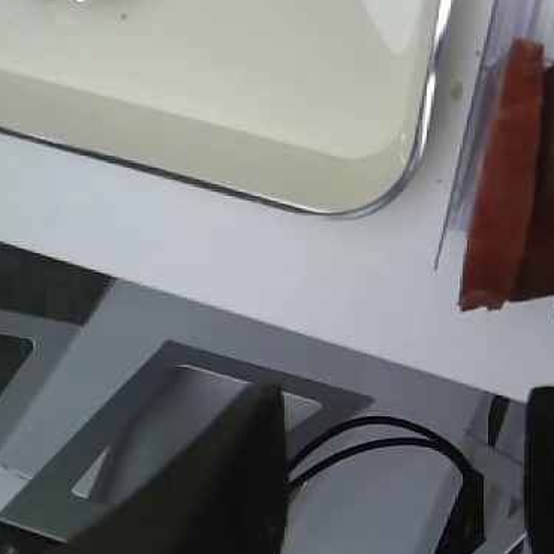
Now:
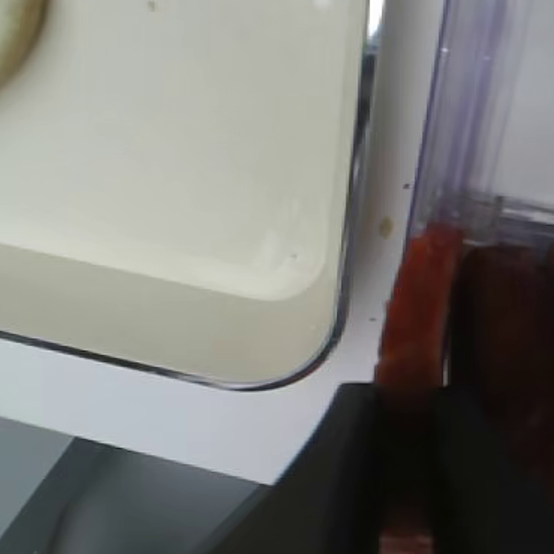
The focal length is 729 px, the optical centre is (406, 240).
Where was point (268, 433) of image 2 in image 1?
[342, 289]
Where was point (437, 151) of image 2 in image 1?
[507, 20]
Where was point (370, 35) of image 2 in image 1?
out of view
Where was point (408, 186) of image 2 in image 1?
[478, 52]
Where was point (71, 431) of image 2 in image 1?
[171, 287]
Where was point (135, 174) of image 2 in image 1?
[254, 40]
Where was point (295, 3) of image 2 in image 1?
out of view
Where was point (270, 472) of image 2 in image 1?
[340, 327]
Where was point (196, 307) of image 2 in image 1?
[295, 159]
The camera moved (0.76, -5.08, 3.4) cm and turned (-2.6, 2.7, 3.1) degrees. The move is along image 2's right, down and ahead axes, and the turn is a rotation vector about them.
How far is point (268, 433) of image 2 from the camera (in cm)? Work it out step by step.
Match in image 1: (342, 289)
Lens distortion: small
Without the rotation = (342, 289) rotated by (2.6, -2.7, -3.1) degrees = (309, 260)
Parallax in y = 260 − 433 = -173 px
Pixels from centre = 260 − 240 = 20 px
Depth = (focal length × move down − pixels from centre × move ahead) / parallax = (729 × (-5.08) − 20 × 3.4) / (-173) = (-3703.32 − 68) / (-173) = -3771.32 / (-173) = 21.8 cm
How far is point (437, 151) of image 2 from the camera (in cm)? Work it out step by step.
Match in image 1: (507, 20)
Lens distortion: small
Without the rotation = (507, 20) rotated by (2.6, -2.7, -3.1) degrees = (460, -20)
Parallax in y = -20 − 151 = -171 px
Pixels from centre = -20 − 240 = -260 px
Depth = (focal length × move down − pixels from centre × move ahead) / parallax = (729 × (-5.08) − (-260) × 3.4) / (-171) = (-3703.32 − (-884)) / (-171) = -2819.32 / (-171) = 16.5 cm
